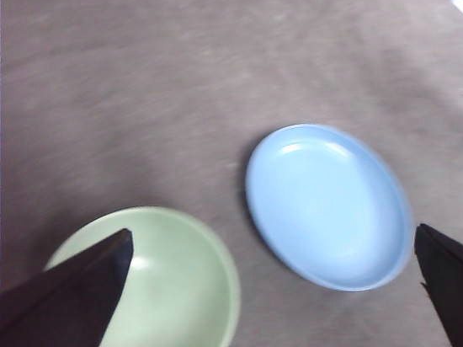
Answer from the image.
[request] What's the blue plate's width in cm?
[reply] 20.6 cm
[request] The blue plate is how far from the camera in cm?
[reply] 44.6 cm
